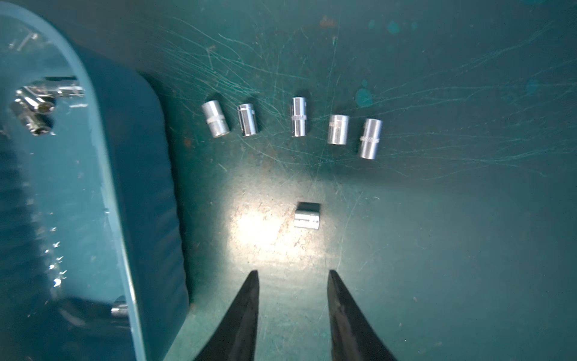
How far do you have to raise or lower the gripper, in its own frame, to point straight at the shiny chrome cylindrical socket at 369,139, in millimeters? up by 46
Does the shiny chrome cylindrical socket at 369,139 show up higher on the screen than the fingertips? yes
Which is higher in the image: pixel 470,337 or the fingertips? the fingertips
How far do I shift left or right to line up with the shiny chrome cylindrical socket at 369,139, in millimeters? right by 56
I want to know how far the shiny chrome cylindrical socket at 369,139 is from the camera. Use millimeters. 140
